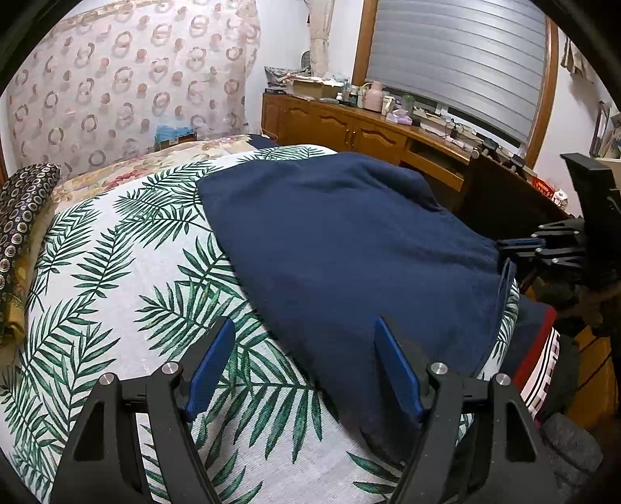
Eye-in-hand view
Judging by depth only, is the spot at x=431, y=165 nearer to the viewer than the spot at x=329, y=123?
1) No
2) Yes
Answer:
2
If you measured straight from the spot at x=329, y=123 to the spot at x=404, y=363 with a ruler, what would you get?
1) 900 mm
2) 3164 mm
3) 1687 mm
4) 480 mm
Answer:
3
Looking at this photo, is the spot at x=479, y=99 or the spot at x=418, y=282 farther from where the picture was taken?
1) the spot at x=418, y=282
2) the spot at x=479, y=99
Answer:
2
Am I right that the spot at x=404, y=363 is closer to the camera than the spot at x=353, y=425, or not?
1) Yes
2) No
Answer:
1
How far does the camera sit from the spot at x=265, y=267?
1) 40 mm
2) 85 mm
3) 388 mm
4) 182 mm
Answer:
4
